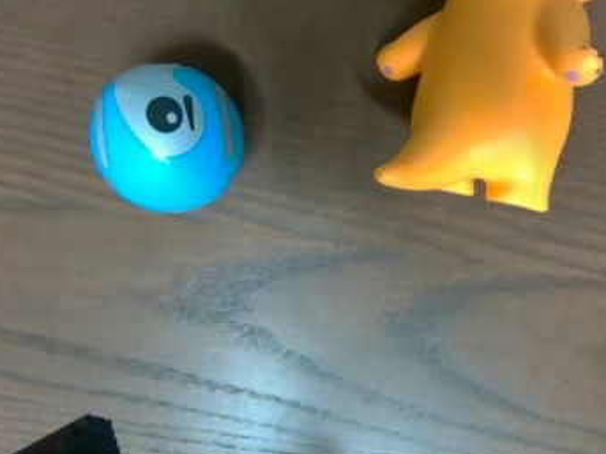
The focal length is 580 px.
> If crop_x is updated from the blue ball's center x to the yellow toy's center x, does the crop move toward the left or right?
right
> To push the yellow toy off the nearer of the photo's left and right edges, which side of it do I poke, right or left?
left
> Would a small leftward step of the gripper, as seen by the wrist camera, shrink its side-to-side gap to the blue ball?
yes
